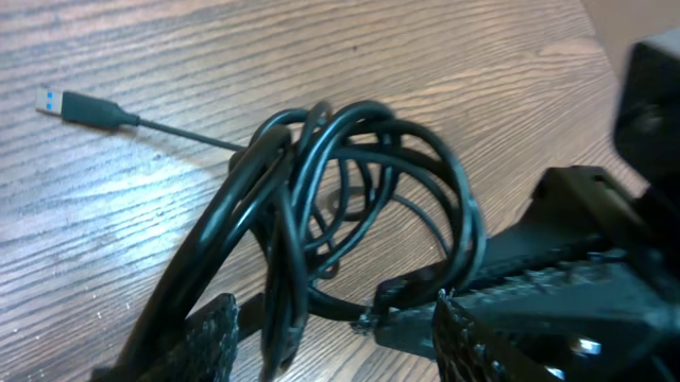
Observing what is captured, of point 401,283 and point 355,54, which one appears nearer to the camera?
point 401,283

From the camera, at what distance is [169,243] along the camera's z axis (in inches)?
7.94

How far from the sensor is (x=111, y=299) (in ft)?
0.594

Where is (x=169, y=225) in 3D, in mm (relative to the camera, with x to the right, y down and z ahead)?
(-102, 20, 204)

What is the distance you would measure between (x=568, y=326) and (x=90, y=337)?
21.0 centimetres

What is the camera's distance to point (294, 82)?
0.898 ft

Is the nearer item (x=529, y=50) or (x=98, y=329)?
(x=98, y=329)

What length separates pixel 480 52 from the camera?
425 mm

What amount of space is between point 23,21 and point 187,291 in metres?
0.219

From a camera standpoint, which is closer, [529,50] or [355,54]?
[355,54]

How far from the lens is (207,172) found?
0.730 ft

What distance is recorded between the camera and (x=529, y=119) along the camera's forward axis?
1.471ft

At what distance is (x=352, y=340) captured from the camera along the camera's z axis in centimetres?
24.7

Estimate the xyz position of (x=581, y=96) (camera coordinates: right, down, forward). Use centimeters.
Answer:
(38.8, -15.4, 55.2)

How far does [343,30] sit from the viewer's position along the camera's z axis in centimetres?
31.5

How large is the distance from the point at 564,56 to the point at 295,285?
64.0cm

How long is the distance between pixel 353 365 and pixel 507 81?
1.281 feet
